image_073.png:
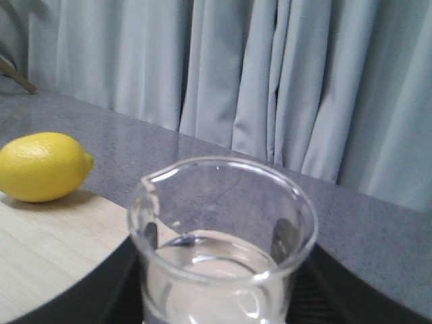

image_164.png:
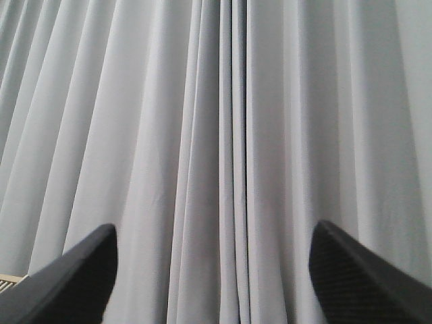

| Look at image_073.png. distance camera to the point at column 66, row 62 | 0.787 m. |
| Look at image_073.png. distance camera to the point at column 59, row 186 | 0.309 m. |
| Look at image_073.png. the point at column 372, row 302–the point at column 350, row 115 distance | 0.490 m. |
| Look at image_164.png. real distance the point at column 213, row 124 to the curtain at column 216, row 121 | 0.011 m. |
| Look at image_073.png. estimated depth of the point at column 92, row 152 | 0.512 m. |
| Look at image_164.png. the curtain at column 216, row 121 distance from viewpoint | 0.747 m. |
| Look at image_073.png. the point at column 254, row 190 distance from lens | 0.103 m. |
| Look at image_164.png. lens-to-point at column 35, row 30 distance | 1.119 m. |
